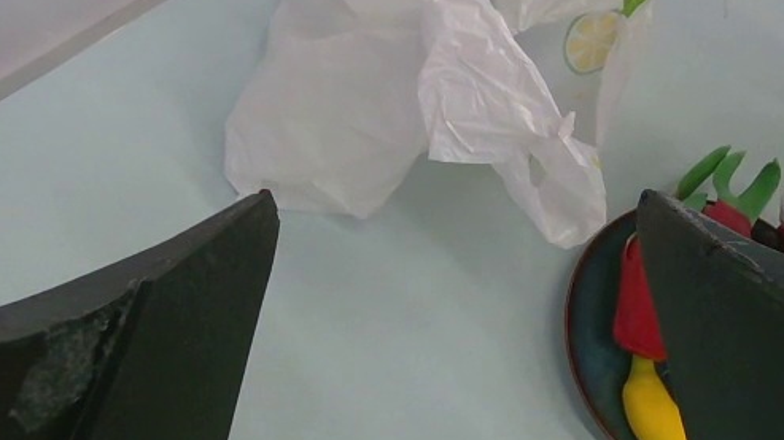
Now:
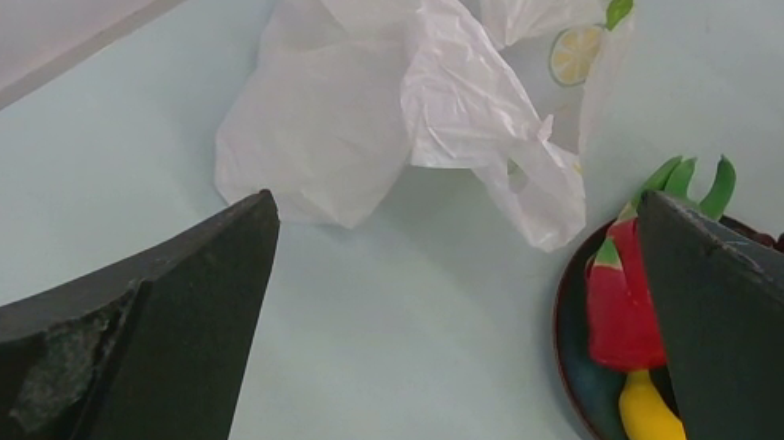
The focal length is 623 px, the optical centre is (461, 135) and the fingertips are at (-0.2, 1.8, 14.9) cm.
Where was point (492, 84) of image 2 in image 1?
[512, 78]
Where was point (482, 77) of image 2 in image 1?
[502, 70]
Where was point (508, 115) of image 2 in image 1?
[528, 110]
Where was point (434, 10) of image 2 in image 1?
out of view
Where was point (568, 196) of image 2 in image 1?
[589, 193]
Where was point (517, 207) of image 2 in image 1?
[537, 203]
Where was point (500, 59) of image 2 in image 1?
[520, 52]
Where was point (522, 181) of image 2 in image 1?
[541, 177]
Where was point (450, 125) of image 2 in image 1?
[468, 120]
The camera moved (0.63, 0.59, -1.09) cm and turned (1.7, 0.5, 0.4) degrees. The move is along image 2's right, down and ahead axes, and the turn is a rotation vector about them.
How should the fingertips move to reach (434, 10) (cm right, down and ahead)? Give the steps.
Same point in image 1: out of view, so can't triangulate
Depth ≈ 31.1 cm
Right of the camera = (x − centre x) × depth ÷ focal length = (434 − 461) × 31.1 ÷ 623 = -1.3 cm
Down from the camera = (y − centre y) × depth ÷ focal length = (10 − 135) × 31.1 ÷ 623 = -6.2 cm
From the fingertips = (right, down, depth) − fingertips = (-1.3, -6.2, 31.1) − (-0.2, 1.8, 14.9) = (-1.1, -8.0, 16.2) cm
Would closing now pinch that exact spot? no
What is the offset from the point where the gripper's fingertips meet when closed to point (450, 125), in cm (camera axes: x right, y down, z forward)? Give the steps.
Same point in image 1: (468, 120)
Lens distortion: small
With the camera's turn undone = (468, 120) rotated by (-1.7, -0.5, -0.4) degrees = (463, 138)
Parallax in x = 463 − 450 = 13 px
Pixels from centre = 463 − 461 = 2 px
Depth = (focal length × move right − pixels from centre × move ahead) ÷ parallax = (623 × 0.63 − 2 × (-1.09)) ÷ 13 = (392.49 − (-2.18)) ÷ 13 = 394.67 ÷ 13 = 30.4 cm
Right of the camera = (x − centre x) × depth ÷ focal length = (450 − 461) × 30.4 ÷ 623 = -0.5 cm
Down from the camera = (y − centre y) × depth ÷ focal length = (125 − 135) × 30.4 ÷ 623 = -0.5 cm
From the fingertips = (right, down, depth) − fingertips = (-0.5, -0.5, 30.4) − (-0.2, 1.8, 14.9) = (-0.3, -2.3, 15.5) cm
Would closing now pinch that exact spot? no
